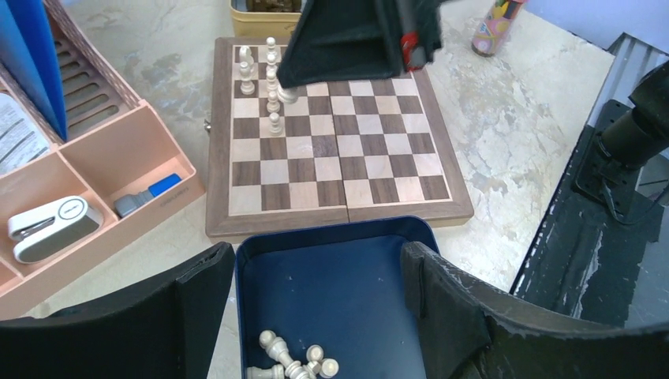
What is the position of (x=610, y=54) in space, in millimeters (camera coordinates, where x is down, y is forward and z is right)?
(-244, 590, 476)

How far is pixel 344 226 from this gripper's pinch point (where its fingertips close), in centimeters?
17.9

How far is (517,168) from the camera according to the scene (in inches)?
17.47

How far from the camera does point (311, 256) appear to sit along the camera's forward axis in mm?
352

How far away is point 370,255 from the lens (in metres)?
0.361

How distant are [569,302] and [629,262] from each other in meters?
0.099

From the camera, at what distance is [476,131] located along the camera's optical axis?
1.529 feet

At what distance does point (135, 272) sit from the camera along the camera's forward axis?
327 mm

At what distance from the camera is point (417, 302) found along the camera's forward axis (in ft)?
0.414

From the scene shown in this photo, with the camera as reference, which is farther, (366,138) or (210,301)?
(366,138)

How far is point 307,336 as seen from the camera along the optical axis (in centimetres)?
31.7

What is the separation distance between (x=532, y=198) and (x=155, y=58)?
53.0 cm

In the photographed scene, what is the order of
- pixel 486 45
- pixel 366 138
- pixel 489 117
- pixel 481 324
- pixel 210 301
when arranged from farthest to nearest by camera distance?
1. pixel 486 45
2. pixel 489 117
3. pixel 366 138
4. pixel 210 301
5. pixel 481 324

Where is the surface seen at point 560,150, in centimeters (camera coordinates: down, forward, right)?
(-5.9, 46.8, 30.8)

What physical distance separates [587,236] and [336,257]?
0.304 meters

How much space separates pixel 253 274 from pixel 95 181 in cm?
18.0

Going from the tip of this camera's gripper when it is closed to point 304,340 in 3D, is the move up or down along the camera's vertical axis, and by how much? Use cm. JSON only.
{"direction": "down", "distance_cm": 11.2}

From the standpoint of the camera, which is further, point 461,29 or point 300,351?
point 461,29

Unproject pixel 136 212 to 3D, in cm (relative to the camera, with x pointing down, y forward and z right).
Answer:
(1.9, 31.5, -19.0)

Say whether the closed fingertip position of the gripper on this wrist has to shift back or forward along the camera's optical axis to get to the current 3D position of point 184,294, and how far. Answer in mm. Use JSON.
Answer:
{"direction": "back", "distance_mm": 49}

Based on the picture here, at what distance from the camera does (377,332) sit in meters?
0.326

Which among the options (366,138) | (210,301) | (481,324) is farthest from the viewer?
(366,138)

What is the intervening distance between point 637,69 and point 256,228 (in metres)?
0.677

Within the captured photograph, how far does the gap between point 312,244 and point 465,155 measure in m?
0.238

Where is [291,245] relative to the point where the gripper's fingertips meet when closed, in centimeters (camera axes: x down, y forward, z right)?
(2.8, 19.4, -4.1)

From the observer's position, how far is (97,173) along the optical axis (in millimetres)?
326

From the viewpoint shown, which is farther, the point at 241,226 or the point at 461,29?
the point at 461,29
